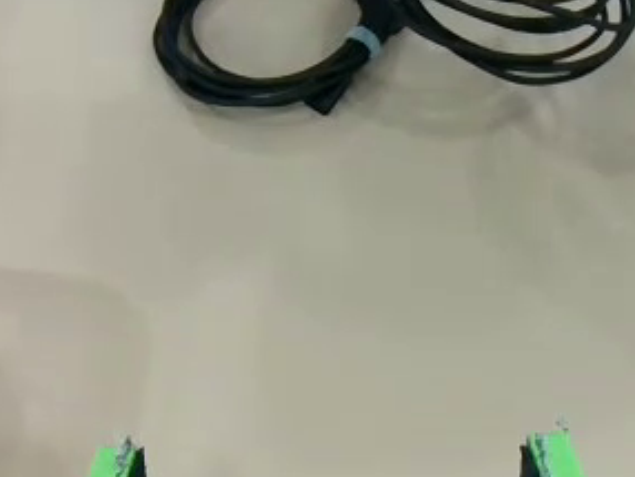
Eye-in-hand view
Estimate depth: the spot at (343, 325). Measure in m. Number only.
0.42
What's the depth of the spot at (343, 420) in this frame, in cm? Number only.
40
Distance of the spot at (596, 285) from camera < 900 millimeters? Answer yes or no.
yes
